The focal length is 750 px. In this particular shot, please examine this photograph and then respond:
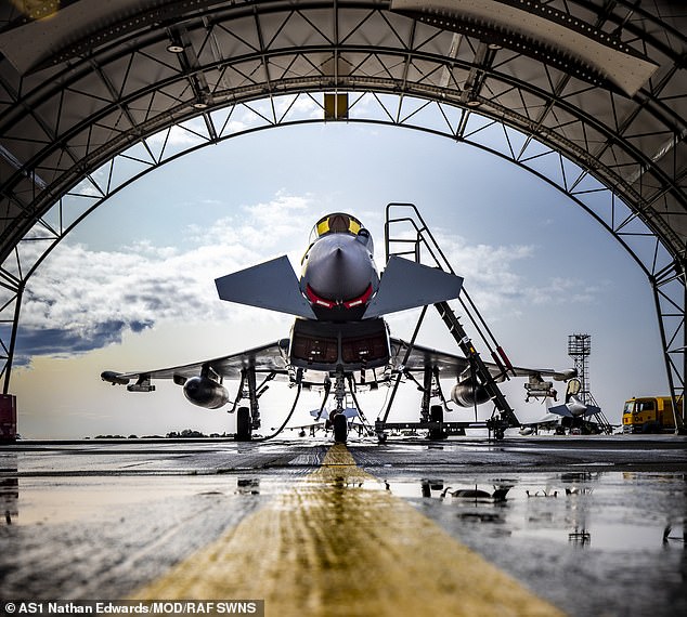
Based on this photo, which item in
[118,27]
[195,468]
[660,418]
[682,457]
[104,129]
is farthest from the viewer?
[660,418]

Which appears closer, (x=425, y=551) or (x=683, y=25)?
(x=425, y=551)

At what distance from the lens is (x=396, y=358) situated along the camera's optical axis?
20094 millimetres

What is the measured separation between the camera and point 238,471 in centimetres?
486

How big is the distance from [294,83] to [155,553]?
22994 mm

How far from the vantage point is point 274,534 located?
67.6 inches

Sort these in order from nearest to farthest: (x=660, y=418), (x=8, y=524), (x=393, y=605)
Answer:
1. (x=393, y=605)
2. (x=8, y=524)
3. (x=660, y=418)

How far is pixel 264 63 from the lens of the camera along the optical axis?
70.9 ft

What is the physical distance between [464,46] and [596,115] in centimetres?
465

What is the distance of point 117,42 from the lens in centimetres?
1864

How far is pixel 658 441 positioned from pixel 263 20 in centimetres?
1471

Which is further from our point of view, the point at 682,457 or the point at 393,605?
the point at 682,457

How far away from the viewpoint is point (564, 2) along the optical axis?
1716 cm

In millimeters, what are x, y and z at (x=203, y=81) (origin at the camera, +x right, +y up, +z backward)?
(-4153, 6719, -22188)

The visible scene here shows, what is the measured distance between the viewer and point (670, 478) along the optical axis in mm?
3957

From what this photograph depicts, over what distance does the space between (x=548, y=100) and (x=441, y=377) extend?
10.7 meters

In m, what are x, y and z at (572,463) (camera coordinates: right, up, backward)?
(1.77, -1.20, -5.80)

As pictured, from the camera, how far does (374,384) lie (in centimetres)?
1759

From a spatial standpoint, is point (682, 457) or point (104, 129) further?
point (104, 129)

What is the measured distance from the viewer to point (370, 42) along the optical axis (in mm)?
21859

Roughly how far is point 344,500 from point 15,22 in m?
14.6

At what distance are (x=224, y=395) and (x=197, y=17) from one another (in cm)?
1043

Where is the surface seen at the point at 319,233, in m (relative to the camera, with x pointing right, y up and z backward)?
(-0.50, 1.56, -15.51)
